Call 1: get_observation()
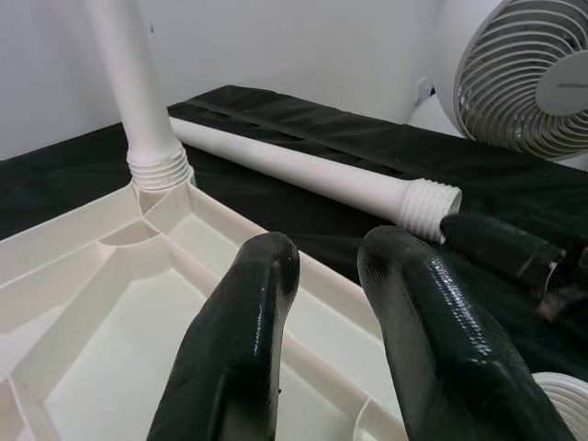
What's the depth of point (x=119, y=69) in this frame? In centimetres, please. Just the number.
24.7
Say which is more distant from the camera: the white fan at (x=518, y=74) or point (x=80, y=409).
white fan at (x=518, y=74)
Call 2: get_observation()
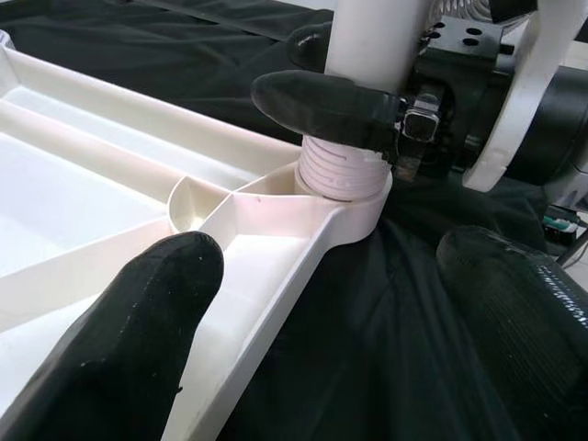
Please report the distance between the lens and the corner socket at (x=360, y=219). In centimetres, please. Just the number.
19.0
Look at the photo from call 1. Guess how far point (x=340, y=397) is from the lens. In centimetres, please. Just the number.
18.8
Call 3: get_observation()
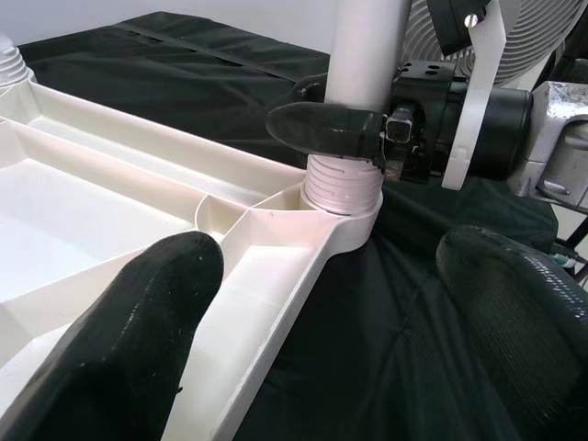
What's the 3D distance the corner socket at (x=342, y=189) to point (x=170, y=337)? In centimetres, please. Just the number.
16.5
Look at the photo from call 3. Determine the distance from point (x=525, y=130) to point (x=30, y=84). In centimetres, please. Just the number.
36.6
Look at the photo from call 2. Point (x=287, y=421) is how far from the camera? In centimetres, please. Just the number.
14.3
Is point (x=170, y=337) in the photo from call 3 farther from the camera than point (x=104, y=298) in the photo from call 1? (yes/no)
No.
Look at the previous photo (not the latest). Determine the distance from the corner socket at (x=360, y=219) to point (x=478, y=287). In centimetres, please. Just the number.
11.5
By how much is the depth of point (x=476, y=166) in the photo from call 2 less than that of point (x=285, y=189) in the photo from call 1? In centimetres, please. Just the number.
24.3
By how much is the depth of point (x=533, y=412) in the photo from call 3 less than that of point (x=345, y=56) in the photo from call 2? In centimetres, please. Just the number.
7.4
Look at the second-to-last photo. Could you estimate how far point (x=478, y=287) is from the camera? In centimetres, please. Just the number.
7.7
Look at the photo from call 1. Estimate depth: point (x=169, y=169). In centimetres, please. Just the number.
28.7
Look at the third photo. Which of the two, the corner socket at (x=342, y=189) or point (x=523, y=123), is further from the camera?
corner socket at (x=342, y=189)
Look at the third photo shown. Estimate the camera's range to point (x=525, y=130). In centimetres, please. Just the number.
16.5
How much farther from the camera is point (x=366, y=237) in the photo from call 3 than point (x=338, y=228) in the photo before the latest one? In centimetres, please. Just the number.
6.2
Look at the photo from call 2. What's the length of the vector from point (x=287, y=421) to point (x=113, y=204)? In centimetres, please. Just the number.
15.0
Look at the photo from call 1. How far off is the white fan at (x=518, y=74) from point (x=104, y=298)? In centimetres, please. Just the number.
48.1
